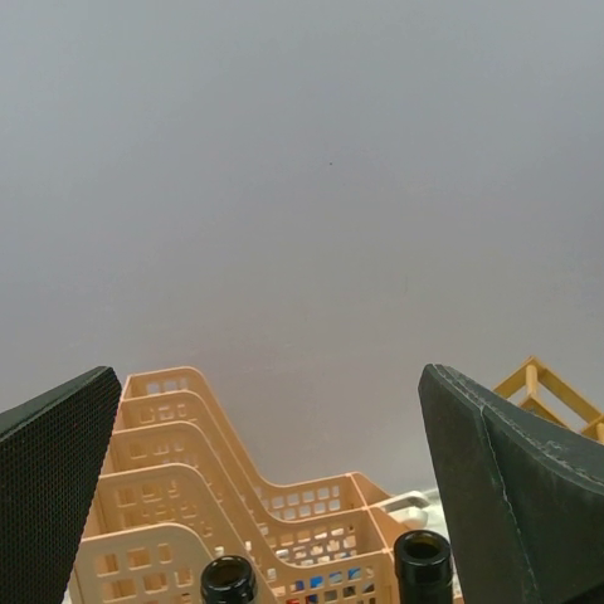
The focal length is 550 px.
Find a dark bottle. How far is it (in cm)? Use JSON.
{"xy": [228, 578], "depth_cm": 27.2}
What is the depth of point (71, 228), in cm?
64.1
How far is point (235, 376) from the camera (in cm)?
72.4
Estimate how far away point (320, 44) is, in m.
0.646
